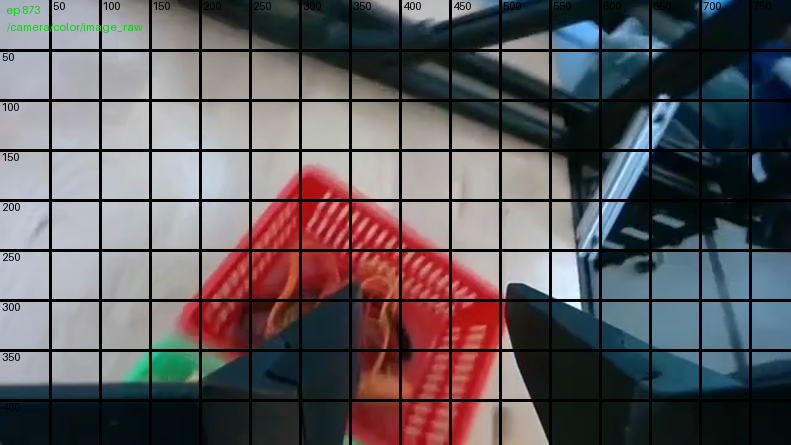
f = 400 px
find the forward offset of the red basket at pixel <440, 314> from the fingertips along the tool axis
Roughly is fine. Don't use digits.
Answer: five inches
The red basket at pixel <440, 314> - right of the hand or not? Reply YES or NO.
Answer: YES
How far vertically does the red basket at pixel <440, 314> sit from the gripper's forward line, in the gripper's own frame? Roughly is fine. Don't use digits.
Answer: down three inches
